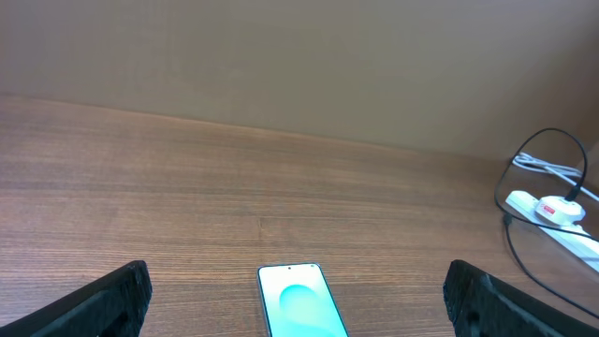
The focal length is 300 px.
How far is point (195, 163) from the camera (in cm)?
45.8
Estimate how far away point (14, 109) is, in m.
0.469
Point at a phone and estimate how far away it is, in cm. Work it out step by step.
Location: (302, 315)
Edges: (263, 304), (333, 299)
Size in pixels = sqrt((333 - 263)^2 + (304 - 299)^2) = 70 px
Physical size: about 6.8 cm
Distance from the camera = focal length * physical size / size in pixels = 300 * 6.8 / 70 = 29.1 cm
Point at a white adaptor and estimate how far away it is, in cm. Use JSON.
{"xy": [554, 212], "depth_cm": 50.6}
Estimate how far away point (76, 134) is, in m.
0.448
